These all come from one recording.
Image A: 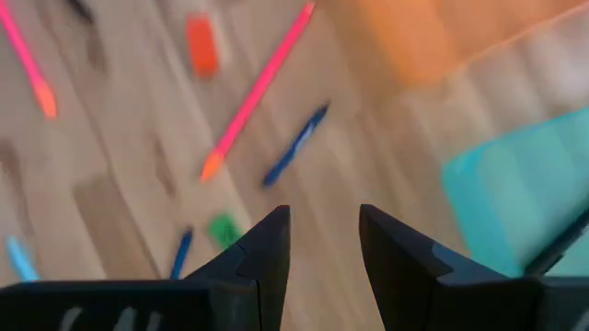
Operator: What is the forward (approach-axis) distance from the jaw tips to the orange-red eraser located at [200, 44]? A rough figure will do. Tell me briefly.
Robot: Still 188mm.
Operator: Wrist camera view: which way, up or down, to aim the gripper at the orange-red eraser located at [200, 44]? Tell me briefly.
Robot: I'd say up.
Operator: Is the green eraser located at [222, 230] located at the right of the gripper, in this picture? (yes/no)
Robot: No
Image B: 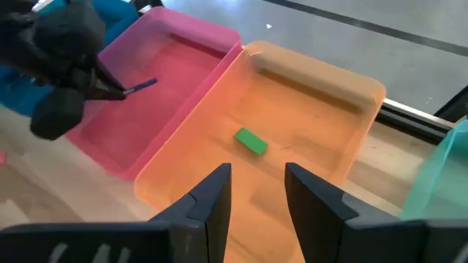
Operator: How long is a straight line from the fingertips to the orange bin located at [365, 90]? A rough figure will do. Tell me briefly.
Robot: 240mm away.
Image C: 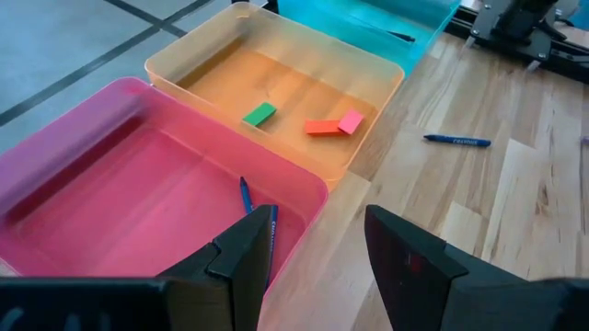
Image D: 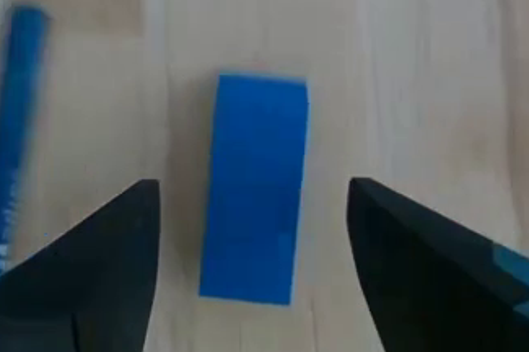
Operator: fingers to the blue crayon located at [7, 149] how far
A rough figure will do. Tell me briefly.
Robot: The gap is 60mm.
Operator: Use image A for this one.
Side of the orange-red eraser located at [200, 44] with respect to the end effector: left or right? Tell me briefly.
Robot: For the orange-red eraser located at [200, 44], it's left.
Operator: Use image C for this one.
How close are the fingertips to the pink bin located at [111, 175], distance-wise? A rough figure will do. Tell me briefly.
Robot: Close to 296mm.
